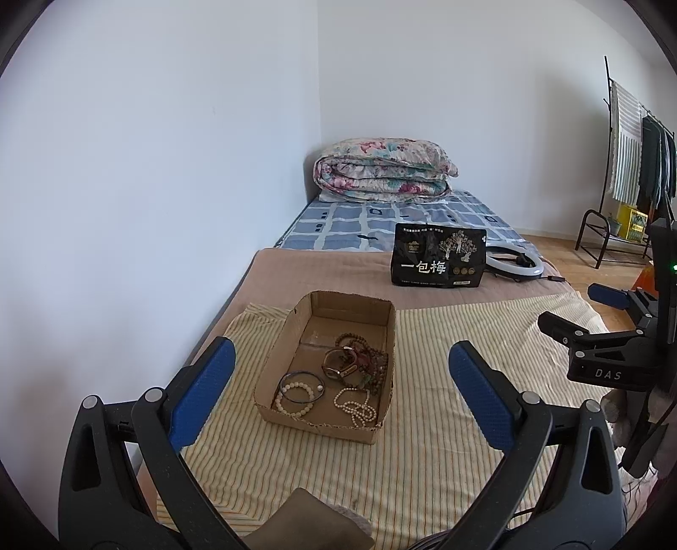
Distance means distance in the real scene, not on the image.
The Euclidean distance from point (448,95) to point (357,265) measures 1495 millimetres.
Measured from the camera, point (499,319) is 489 millimetres away.
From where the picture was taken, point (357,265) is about 718 millimetres away.
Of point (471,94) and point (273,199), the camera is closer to point (273,199).
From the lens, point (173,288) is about 402 millimetres away.
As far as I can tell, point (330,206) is 1282 millimetres from the camera.
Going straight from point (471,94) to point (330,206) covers 1301 millimetres.
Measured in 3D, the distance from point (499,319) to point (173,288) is 659 millimetres.
